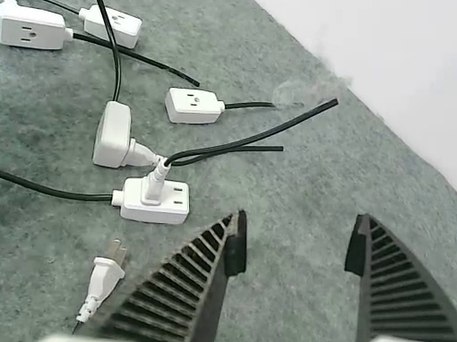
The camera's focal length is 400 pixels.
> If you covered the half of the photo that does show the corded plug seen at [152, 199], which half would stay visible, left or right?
right
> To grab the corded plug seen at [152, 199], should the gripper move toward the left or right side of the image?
left
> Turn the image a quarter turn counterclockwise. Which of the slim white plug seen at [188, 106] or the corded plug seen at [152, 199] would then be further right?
the corded plug
